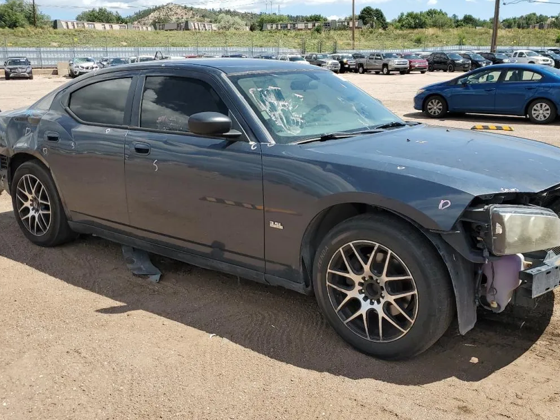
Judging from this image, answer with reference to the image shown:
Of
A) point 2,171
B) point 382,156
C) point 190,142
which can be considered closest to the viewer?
point 382,156

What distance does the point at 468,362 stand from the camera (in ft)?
11.7

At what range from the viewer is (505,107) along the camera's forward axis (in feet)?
51.7

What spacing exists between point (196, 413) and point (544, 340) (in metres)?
2.22

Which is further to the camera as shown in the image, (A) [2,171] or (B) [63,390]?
(A) [2,171]

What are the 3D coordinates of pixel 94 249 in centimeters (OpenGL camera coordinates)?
(-175, -37, -571)

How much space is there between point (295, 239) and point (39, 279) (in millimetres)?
2449

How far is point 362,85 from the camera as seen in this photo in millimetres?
30868

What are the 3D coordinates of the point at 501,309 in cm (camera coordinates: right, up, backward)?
(121, -54, -327)

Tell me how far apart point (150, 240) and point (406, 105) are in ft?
55.4

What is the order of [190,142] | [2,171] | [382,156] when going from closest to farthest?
[382,156]
[190,142]
[2,171]

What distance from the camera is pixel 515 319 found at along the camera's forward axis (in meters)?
4.08

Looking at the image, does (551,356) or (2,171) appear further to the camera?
(2,171)

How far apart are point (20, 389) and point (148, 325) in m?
0.96

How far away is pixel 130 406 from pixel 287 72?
265 centimetres

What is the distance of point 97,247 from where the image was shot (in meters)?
5.78

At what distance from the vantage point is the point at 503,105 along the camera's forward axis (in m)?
15.8

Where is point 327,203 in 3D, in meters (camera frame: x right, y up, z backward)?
(0.28, 0.04, -3.57)

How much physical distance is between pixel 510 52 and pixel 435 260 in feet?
171

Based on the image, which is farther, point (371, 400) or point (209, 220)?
point (209, 220)

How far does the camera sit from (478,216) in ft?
10.2

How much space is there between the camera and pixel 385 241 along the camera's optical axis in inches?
132

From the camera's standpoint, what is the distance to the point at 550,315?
4.12 metres
